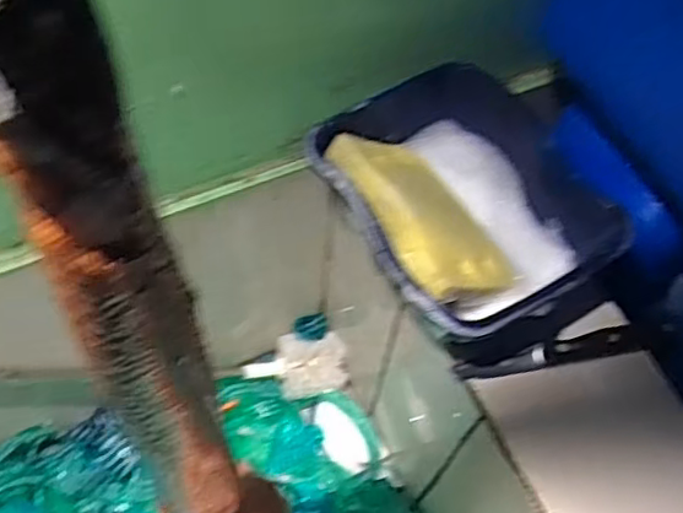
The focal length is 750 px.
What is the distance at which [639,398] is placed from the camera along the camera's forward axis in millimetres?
575

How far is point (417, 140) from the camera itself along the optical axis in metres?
0.64

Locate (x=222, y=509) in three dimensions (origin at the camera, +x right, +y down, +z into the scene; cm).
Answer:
(-8.1, 17.1, 50.4)

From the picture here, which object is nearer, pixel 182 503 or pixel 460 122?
pixel 182 503

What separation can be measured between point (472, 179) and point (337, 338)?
1.091ft

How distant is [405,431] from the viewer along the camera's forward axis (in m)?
0.85

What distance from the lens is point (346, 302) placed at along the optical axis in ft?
2.91

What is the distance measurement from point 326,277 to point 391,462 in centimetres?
22.3

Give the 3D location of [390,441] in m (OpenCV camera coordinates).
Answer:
(0.056, 0.212, 0.862)

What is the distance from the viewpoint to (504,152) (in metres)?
0.60

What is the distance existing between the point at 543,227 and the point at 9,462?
1.941 ft

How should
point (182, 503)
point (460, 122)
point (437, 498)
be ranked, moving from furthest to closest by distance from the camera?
1. point (437, 498)
2. point (460, 122)
3. point (182, 503)

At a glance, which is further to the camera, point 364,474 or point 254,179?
point 364,474

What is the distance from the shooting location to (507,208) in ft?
1.95

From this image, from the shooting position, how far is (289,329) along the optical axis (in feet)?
2.93

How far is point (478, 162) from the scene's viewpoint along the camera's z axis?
609 mm

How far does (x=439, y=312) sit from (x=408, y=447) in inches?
16.27

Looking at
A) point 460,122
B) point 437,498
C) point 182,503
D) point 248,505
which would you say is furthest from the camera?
point 437,498

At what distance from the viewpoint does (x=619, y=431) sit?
590 mm

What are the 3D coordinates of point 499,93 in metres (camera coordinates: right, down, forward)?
(0.122, -0.126, 0.584)

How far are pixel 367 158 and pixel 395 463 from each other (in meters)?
0.43

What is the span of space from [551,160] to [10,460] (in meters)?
0.62

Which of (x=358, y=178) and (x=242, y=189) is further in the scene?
(x=242, y=189)
